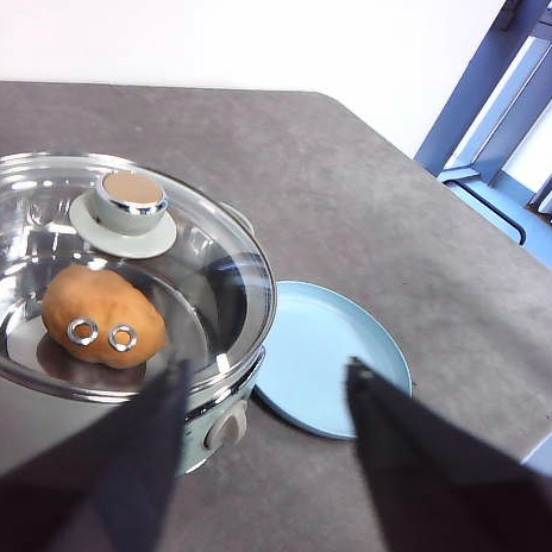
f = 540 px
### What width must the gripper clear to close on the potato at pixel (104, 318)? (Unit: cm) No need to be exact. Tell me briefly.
A gripper closing on the potato at pixel (104, 318) needs an opening of about 6 cm.

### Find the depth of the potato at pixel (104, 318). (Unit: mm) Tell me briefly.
From where the picture was taken, the potato at pixel (104, 318) is about 380 mm away.

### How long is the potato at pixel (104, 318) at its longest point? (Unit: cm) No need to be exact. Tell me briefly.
Taking its longest dimension, the potato at pixel (104, 318) measures about 9 cm.

